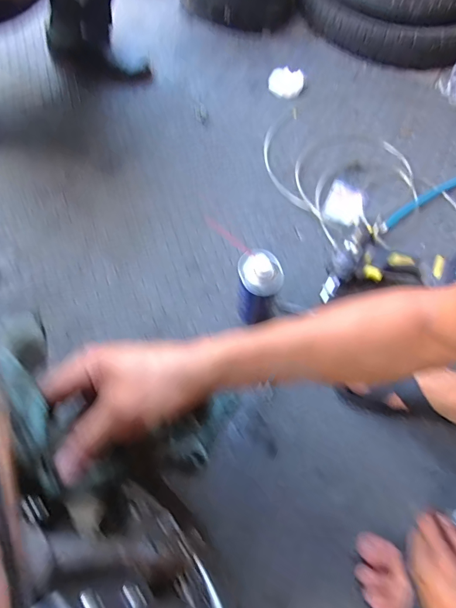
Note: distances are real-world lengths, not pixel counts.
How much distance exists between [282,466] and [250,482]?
0.06 m

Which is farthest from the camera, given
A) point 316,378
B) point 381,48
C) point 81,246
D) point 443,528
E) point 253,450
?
point 381,48

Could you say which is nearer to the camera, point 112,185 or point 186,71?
point 112,185

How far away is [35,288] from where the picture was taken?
749mm

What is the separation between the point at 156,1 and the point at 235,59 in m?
0.31

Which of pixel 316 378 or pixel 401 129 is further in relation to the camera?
pixel 401 129

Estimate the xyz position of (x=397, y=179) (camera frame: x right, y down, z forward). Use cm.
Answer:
(38.8, -28.5, 86.8)

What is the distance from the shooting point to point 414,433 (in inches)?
26.08

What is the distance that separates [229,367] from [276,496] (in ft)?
1.23

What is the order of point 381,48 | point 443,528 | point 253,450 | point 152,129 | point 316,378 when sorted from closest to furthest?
point 316,378
point 443,528
point 253,450
point 152,129
point 381,48

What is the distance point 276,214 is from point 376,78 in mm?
521

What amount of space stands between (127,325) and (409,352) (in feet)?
1.62

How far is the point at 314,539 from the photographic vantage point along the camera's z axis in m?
0.60

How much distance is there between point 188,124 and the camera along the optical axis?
0.93 m

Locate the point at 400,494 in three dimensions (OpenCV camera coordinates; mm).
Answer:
(272, 299, 627)

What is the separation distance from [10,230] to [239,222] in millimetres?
453

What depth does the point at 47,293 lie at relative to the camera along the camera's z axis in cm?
74.7

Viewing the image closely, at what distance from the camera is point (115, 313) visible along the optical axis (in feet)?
2.40

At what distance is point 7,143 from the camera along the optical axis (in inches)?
34.15

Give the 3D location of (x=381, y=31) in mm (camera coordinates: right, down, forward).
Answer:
(400, -713, 969)

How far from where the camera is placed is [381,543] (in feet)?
1.87

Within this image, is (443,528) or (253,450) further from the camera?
(253,450)

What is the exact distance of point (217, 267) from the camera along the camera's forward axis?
76.0 cm
